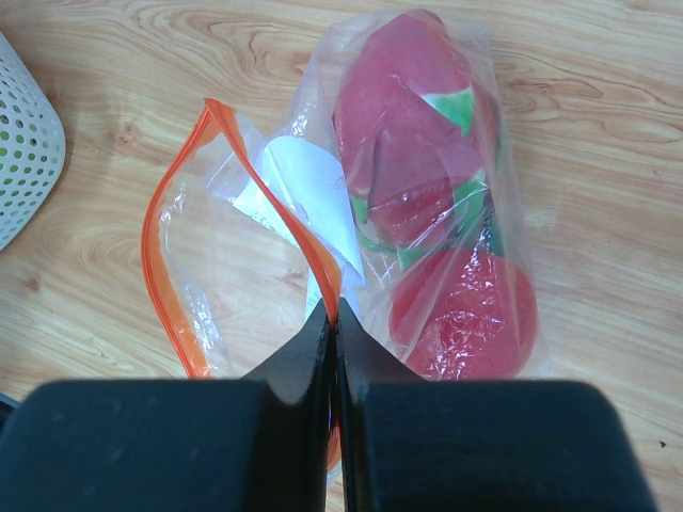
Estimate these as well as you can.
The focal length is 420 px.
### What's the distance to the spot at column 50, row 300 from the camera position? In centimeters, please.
Looks like 38.0 centimeters.

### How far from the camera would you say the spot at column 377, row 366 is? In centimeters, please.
Approximately 8.5 centimeters.

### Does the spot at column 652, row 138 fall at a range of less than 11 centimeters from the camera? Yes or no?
No

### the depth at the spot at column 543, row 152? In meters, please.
0.262 meters or so.

